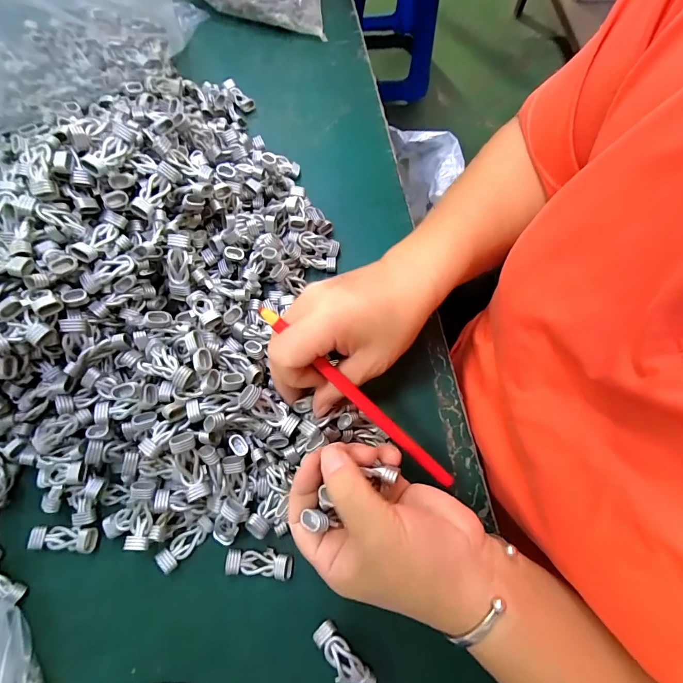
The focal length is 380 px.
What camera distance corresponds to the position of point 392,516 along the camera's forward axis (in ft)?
0.61

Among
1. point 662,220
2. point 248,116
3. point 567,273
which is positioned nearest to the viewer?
point 662,220

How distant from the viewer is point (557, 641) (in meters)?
0.17

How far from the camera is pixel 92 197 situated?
0.28 m

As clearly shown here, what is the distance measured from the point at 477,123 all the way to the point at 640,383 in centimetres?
137.5

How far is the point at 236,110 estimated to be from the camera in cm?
40.6

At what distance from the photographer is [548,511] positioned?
0.672ft

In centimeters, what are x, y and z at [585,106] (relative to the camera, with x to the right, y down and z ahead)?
(14.2, -13.7, 22.0)

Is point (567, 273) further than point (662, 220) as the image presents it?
Yes

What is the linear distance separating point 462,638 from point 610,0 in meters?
1.61

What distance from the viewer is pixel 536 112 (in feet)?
0.87

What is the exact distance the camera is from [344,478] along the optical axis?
195 millimetres

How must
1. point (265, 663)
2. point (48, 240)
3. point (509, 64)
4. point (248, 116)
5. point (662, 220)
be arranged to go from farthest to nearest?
point (509, 64) → point (248, 116) → point (48, 240) → point (265, 663) → point (662, 220)

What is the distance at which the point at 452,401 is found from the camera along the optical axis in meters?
0.30

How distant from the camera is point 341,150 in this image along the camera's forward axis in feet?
1.28

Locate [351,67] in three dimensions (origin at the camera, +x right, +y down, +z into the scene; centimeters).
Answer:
(1.1, -30.7, 42.6)

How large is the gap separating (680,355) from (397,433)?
0.487 feet

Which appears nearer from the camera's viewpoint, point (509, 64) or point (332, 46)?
point (332, 46)

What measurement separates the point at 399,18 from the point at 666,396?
1517 millimetres

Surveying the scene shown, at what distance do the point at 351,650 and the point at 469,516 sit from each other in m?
0.12

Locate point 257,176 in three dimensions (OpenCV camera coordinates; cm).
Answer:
(-7.4, -14.5, 33.3)

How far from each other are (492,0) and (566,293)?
1677 millimetres

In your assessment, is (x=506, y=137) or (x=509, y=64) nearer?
(x=506, y=137)
